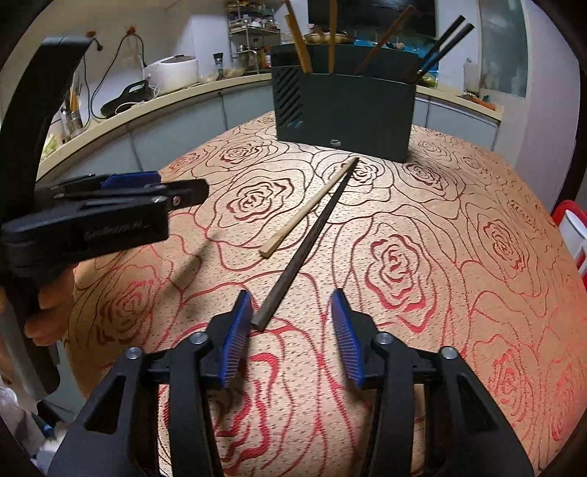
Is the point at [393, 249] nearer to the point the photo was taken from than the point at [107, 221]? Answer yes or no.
No.
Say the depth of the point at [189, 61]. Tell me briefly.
Maybe 30.4 inches.
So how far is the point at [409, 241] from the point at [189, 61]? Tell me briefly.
Around 48.7 inches, point to point.
